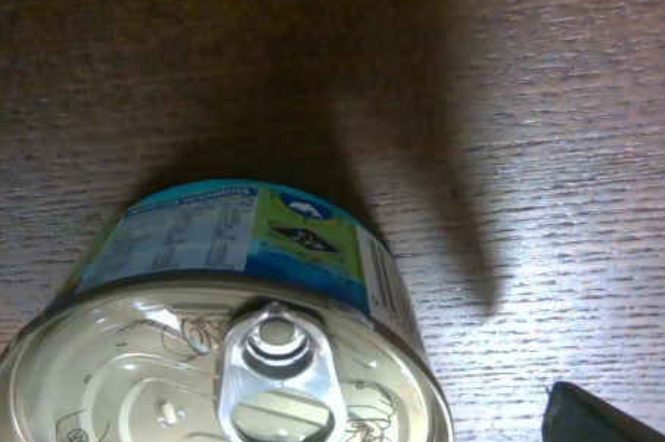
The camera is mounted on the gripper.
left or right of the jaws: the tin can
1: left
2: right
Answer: 1
